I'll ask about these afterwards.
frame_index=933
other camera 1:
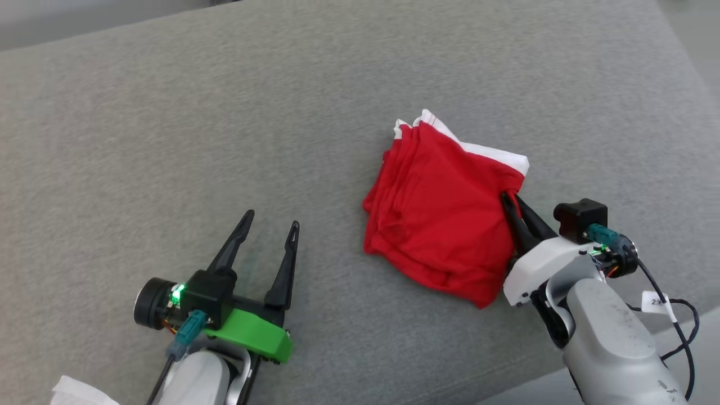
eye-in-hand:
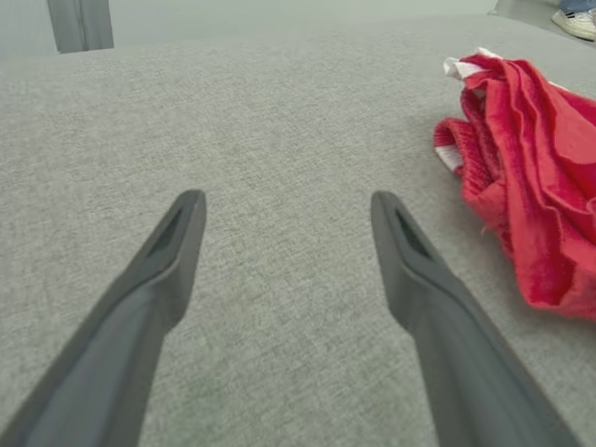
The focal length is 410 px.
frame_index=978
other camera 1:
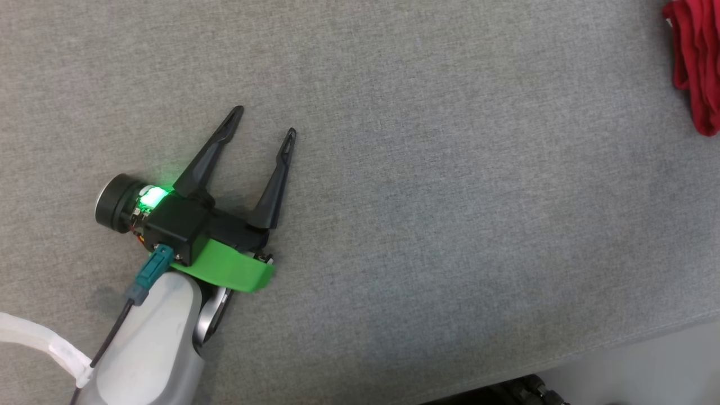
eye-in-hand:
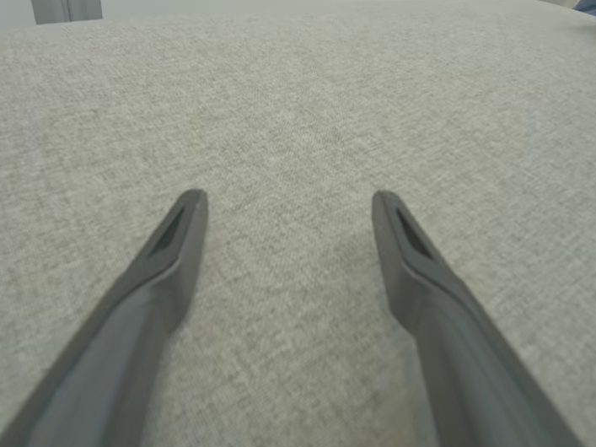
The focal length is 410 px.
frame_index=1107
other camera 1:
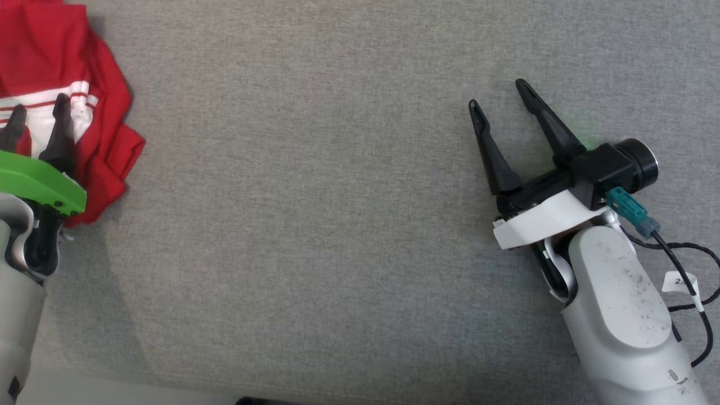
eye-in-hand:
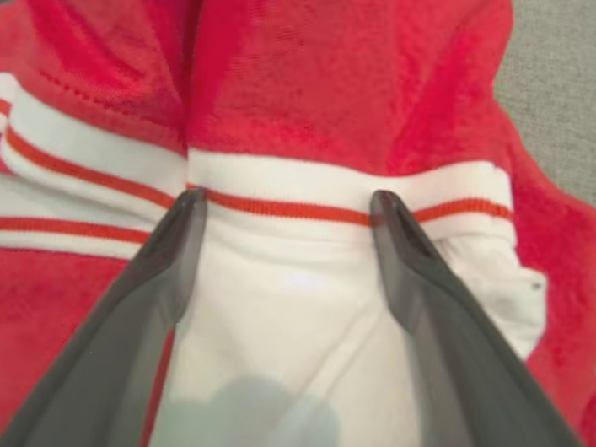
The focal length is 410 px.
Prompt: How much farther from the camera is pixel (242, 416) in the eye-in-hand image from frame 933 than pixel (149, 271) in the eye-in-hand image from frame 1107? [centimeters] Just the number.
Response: 4.6

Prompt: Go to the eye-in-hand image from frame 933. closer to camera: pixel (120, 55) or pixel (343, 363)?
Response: pixel (343, 363)

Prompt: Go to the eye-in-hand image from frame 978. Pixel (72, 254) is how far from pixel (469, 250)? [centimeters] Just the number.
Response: 9.9

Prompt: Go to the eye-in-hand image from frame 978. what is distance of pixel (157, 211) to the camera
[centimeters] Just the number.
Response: 10.3

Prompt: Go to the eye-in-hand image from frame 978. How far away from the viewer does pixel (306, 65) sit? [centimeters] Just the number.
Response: 18.8

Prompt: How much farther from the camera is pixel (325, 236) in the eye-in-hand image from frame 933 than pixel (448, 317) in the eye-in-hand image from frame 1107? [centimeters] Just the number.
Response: 10.0

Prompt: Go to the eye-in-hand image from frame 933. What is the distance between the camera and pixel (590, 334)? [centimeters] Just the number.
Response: 16.5

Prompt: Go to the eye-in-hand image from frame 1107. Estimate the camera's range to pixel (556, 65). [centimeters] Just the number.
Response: 15.6

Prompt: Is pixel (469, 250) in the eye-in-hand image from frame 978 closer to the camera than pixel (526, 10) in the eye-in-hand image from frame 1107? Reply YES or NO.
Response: YES

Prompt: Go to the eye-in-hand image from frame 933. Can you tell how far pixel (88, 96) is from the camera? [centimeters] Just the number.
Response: 22.5

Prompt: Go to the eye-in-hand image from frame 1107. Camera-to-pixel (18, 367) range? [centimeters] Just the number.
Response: 9.0

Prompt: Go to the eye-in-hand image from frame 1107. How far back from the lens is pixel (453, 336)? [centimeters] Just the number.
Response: 7.1

